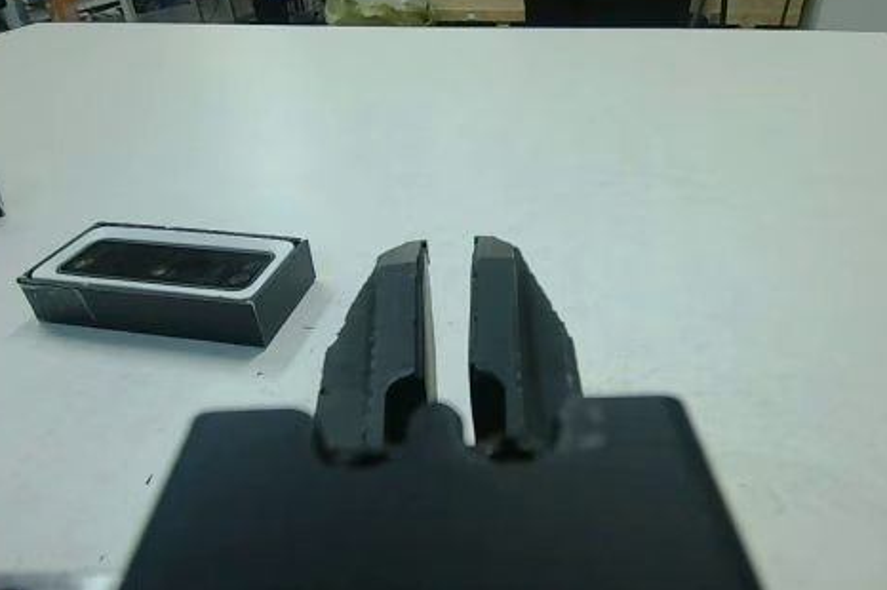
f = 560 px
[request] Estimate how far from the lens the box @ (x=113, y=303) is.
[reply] 227 millimetres
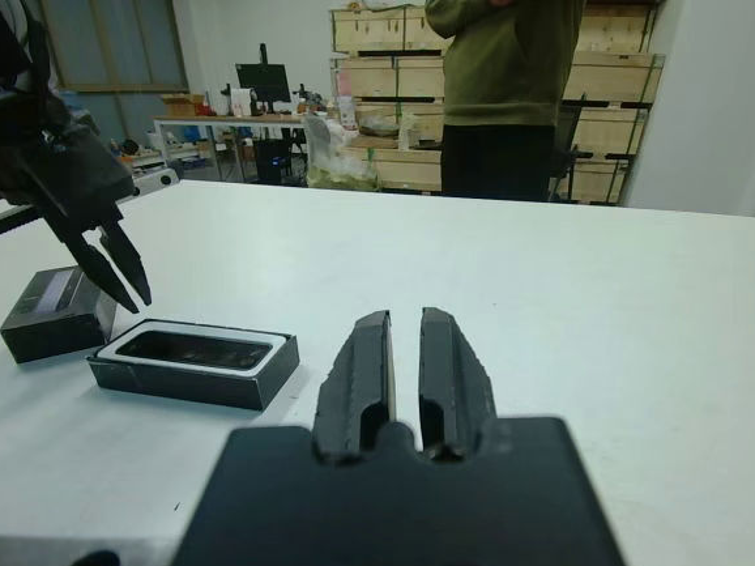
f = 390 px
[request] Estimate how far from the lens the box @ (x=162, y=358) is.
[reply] 223 millimetres
